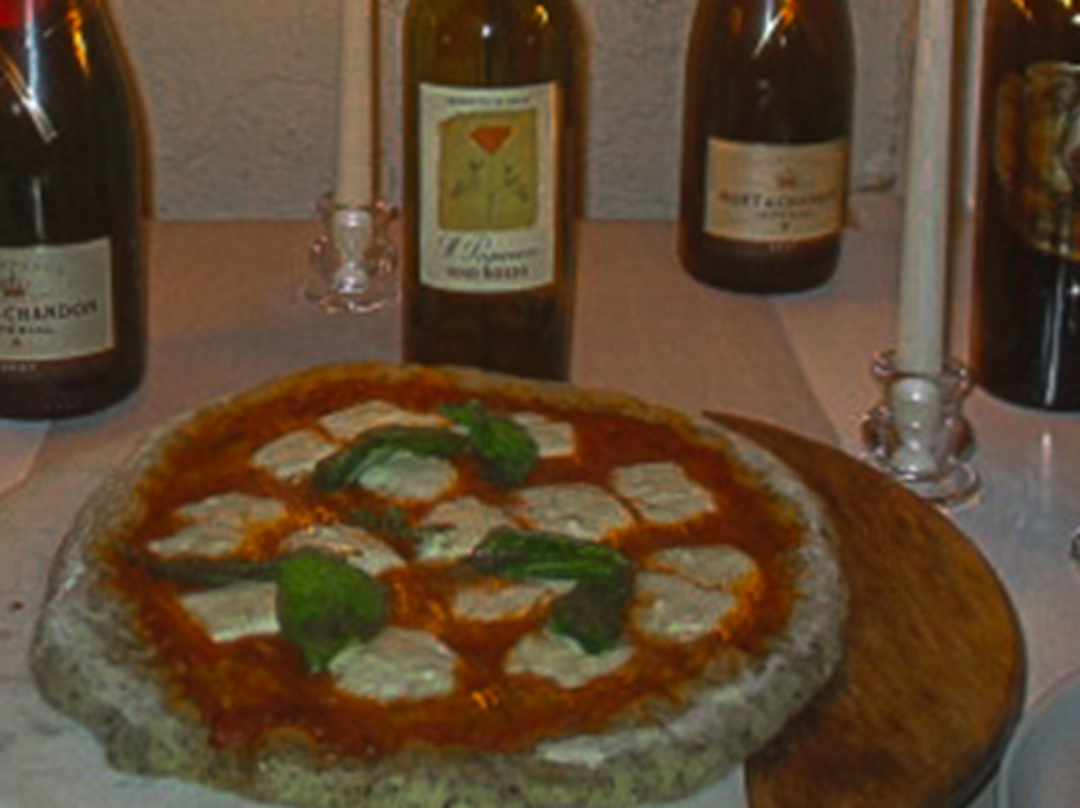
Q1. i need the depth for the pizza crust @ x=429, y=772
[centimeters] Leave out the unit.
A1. 82

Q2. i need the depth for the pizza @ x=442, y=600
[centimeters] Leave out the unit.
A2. 91

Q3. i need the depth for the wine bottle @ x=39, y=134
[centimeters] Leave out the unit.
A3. 116

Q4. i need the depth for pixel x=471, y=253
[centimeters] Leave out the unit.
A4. 115

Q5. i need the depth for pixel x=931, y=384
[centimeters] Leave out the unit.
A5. 109

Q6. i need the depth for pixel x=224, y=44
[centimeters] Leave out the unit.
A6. 155

